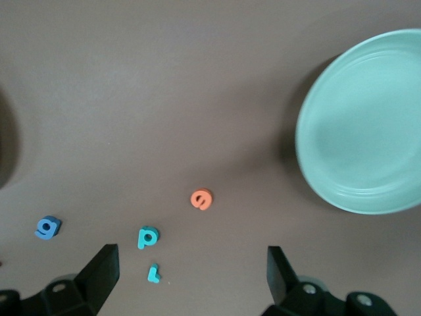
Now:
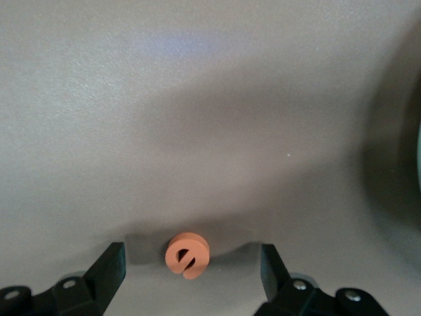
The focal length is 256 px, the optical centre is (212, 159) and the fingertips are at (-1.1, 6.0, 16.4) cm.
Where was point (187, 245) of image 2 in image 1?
[202, 193]
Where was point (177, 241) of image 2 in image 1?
[196, 192]
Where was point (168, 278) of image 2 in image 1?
[190, 207]
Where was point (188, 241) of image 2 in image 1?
[202, 192]
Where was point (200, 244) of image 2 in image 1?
[208, 194]
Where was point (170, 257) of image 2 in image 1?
[193, 198]
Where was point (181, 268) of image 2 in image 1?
[198, 204]
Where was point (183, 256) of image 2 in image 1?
[199, 198]
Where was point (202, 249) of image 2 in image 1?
[209, 196]
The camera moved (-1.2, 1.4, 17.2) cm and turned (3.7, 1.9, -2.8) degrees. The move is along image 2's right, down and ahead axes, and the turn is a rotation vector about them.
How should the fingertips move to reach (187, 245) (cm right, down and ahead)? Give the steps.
In image 1: (202, 193)
Lens distortion: small
With the camera's turn undone = (202, 193) rotated by (-3.7, -1.9, 2.8) degrees = (191, 209)
Shift in y = 209 - 245 = -36 px
Pixels from centre = 209 - 159 = 50 px
Depth = (focal length · move down - pixels from centre · move ahead) / shift = (256 · 1.4 - 50 · 17.2) / (-36) = (358.4 - 860) / (-36) = -501.6 / (-36) = 13.9 cm
Right of the camera = (x - centre x) · depth / focal length = (187 - 212) · 13.9 / 256 = -1.4 cm
Down from the camera = (y - centre y) · depth / focal length = (245 - 159) · 13.9 / 256 = 4.7 cm
From the fingertips = (right, down, depth) - fingertips = (-1.4, 4.7, 13.9) - (-1.1, 6.0, 16.4) = (-0.3, -1.3, -2.5) cm
Between the fingers? maybe
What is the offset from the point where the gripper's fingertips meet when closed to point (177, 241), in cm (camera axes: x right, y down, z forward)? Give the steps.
In image 1: (196, 192)
Lens distortion: small
With the camera's turn undone = (196, 192) rotated by (-3.7, -1.9, 2.8) degrees = (185, 208)
Shift in y = 208 - 241 = -33 px
Pixels from centre = 208 - 159 = 49 px
Depth = (focal length · move down - pixels from centre · move ahead) / shift = (256 · 1.4 - 49 · 17.2) / (-33) = (358.4 - 842.8) / (-33) = -484.4 / (-33) = 14.7 cm
Right of the camera = (x - centre x) · depth / focal length = (177 - 212) · 14.7 / 256 = -2.0 cm
Down from the camera = (y - centre y) · depth / focal length = (241 - 159) · 14.7 / 256 = 4.7 cm
From the fingertips = (right, down, depth) - fingertips = (-2.0, 4.7, 14.7) - (-1.1, 6.0, 16.4) = (-0.9, -1.3, -1.7) cm
Between the fingers? maybe
